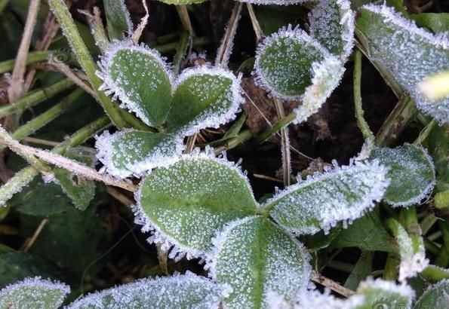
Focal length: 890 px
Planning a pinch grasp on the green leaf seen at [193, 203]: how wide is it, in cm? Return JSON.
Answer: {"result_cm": 1.8}
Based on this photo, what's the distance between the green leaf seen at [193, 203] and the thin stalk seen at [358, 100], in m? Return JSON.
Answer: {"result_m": 0.034}
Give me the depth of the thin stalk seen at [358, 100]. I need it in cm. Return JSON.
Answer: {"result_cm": 15.1}
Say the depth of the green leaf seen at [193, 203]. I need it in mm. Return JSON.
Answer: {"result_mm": 140}
